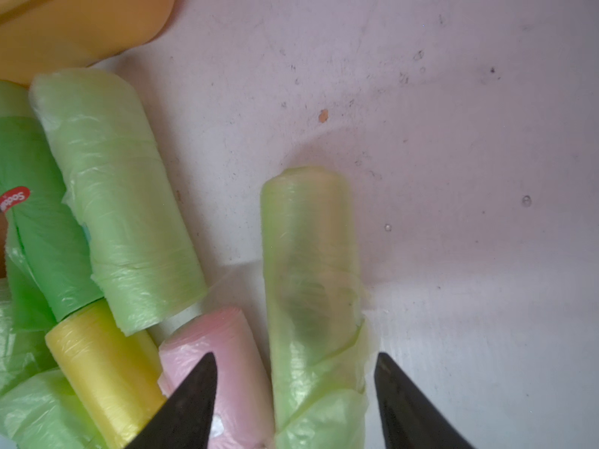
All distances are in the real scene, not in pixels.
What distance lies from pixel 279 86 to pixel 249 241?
9.6cm

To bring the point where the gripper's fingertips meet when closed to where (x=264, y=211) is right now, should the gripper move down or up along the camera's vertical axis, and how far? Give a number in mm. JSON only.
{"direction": "up", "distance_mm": 57}

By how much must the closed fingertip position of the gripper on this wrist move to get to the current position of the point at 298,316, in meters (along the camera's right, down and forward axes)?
(0.001, -0.008, 0.029)

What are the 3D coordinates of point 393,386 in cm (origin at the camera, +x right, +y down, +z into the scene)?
(3.0, 4.9, 8.2)

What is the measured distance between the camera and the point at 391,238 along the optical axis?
0.517 feet

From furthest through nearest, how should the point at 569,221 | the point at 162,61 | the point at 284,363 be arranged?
the point at 162,61, the point at 569,221, the point at 284,363

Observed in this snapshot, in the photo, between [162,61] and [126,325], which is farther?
[162,61]

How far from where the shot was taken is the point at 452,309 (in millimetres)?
155

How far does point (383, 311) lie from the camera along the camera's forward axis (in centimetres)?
16.1

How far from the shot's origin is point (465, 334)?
6.11 inches

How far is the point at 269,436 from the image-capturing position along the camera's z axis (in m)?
0.14

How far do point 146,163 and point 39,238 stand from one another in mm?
77

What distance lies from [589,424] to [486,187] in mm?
140

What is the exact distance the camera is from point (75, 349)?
146 millimetres

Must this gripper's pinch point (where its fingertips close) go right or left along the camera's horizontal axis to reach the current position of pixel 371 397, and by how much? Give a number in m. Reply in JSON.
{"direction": "right", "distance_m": 0.048}

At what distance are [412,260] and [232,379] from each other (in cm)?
12.3

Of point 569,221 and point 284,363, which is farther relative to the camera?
point 569,221

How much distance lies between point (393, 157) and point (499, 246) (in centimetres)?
7.9

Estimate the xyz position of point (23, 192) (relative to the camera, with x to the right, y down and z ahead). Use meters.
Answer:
(-0.165, -0.018, 0.146)

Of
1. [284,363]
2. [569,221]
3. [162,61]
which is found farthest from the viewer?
[162,61]

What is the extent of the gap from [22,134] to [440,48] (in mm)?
258

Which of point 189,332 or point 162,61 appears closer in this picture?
point 189,332

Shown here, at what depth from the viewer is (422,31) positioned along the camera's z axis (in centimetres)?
15.0

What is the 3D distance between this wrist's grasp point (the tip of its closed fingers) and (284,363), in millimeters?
34

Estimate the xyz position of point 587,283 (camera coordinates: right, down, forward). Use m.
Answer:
(0.163, 0.031, 0.146)

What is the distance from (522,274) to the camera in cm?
15.0

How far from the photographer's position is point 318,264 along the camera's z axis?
0.12 m
